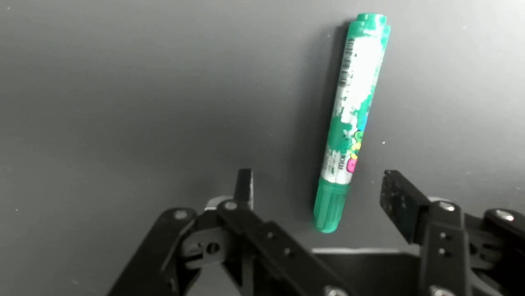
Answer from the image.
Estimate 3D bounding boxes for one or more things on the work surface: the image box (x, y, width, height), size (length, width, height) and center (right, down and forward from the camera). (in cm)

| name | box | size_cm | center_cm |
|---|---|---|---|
| green marker pen | [314, 13, 76, 220] | [11.9, 1.8, 1.7] | [4.4, -0.8, 16.6] |

